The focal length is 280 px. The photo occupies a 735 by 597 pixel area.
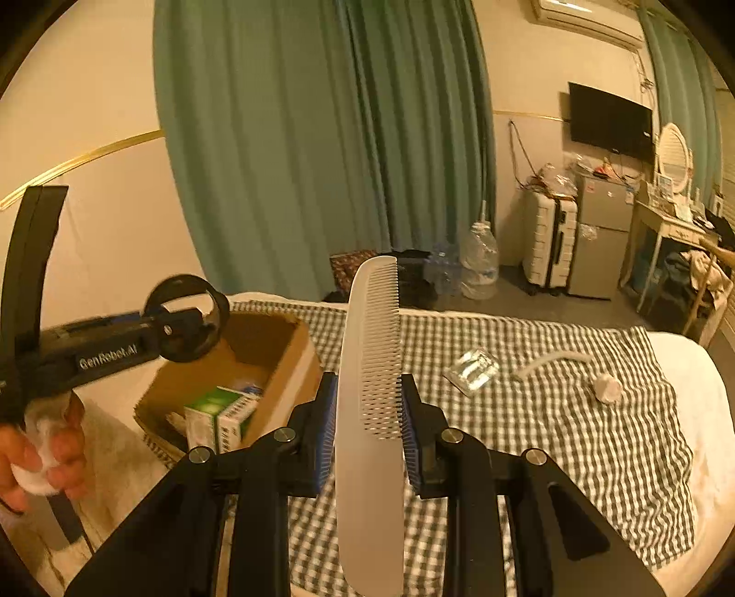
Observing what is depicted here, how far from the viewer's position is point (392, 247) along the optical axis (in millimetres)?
2303

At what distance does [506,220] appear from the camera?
5.935 ft

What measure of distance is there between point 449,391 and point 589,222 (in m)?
1.534

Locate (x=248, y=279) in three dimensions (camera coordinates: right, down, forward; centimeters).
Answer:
(-46.1, -10.7, 102.0)

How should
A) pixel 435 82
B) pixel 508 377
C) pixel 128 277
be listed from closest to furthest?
pixel 508 377 → pixel 128 277 → pixel 435 82

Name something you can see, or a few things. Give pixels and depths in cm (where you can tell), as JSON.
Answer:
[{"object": "white comb", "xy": [368, 413], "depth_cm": 10.4}, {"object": "cardboard box", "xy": [276, 349]}]

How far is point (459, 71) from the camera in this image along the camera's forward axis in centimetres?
135.6

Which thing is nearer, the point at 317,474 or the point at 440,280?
the point at 317,474

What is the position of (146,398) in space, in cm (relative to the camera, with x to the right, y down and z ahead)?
(-35.6, 14.7, 33.5)

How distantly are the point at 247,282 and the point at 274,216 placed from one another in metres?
0.303

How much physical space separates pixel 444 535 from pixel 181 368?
1.619 ft

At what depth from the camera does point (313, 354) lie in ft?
1.524

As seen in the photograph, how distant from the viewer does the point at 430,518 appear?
0.940ft

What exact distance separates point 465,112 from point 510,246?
40.82 inches

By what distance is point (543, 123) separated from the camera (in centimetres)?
130.9

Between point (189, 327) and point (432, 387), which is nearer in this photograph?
point (189, 327)

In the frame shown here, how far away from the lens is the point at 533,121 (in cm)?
133.3

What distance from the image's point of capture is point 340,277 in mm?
1784
